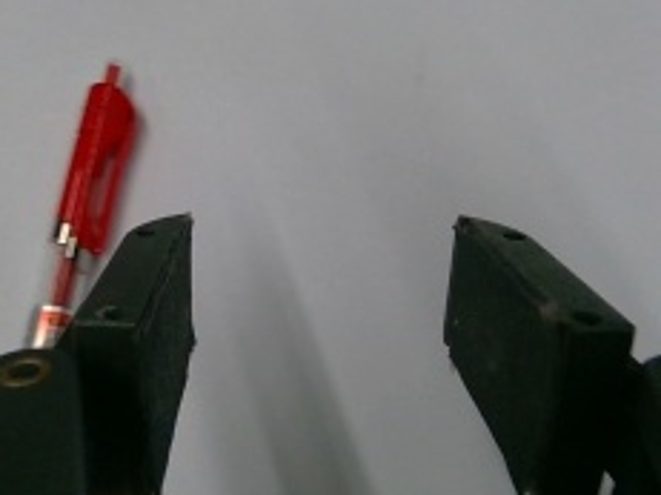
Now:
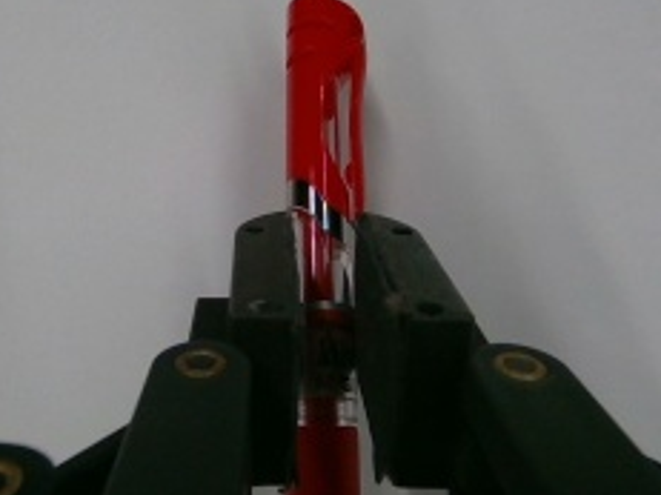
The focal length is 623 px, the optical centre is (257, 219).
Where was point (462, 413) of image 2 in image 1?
on the gripper
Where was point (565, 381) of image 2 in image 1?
on the gripper
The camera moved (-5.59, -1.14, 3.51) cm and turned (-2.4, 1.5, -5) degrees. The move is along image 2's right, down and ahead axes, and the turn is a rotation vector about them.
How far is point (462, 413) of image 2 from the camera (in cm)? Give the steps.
Match in image 1: it moves with the camera, so can't triangulate
Estimated depth ≈ 7.0 cm
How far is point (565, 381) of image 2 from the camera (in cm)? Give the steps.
Match in image 1: it moves with the camera, so can't triangulate
Estimated depth ≈ 6.6 cm
